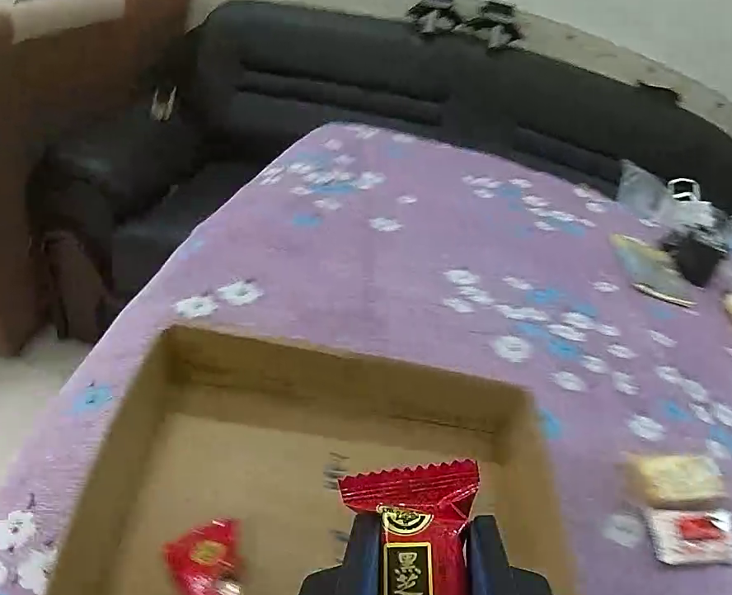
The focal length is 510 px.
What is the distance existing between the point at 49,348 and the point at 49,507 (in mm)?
1303

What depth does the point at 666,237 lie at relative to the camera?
561 mm

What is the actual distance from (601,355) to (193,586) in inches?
12.97

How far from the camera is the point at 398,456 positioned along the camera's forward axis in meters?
0.254

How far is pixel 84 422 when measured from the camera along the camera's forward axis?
0.774 ft

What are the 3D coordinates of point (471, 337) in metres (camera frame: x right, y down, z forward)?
(0.074, 0.027, 0.351)

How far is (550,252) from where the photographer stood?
48.9 centimetres

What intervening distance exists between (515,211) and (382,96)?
0.970m

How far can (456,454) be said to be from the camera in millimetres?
262

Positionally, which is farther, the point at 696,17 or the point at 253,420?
the point at 696,17

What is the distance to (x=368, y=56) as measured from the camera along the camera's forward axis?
1348 mm

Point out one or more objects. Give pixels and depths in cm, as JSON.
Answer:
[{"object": "purple flowered tablecloth", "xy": [429, 258], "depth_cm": 43.1}, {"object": "dark sofa", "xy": [429, 68], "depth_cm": 134.2}, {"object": "open cardboard box", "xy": [133, 423], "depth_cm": 22.0}]

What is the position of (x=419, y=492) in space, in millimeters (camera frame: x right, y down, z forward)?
(12, 46, 114)

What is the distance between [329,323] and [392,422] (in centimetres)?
9.0

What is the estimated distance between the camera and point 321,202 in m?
0.471

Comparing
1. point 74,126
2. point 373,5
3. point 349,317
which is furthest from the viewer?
point 373,5

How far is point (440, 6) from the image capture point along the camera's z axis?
133.7 centimetres

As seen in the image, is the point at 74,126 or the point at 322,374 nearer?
the point at 322,374
